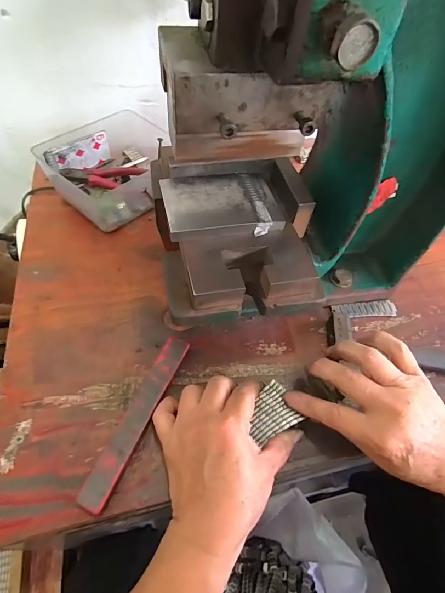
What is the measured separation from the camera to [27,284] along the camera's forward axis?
366 millimetres

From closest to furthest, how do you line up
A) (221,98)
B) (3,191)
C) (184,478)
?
(221,98) → (184,478) → (3,191)

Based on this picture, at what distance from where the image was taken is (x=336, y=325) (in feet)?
1.129

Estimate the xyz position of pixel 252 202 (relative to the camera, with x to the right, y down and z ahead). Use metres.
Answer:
(0.027, -0.083, 0.298)

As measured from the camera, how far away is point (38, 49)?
431mm

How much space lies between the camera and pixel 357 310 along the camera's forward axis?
37.6 centimetres

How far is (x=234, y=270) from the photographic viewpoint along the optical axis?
26.6 cm

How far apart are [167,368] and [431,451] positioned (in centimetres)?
21.5

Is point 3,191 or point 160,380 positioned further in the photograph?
point 3,191

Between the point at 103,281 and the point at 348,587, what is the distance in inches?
25.94

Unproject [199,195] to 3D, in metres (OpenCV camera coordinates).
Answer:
(-0.021, -0.089, 0.296)

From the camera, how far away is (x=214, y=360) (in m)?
0.330

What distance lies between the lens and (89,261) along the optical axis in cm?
39.6

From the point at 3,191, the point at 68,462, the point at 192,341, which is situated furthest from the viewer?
the point at 3,191

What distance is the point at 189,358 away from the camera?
0.329 metres

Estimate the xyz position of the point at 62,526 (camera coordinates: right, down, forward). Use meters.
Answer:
(-0.117, 0.168, 0.245)

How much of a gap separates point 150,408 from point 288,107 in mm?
252

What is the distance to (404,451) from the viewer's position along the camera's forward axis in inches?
9.28

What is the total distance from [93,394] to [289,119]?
0.900 feet

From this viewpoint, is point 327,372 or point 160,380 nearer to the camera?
point 327,372

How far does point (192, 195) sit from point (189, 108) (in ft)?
0.304

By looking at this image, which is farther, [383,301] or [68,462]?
[383,301]

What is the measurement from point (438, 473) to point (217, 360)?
7.66 inches
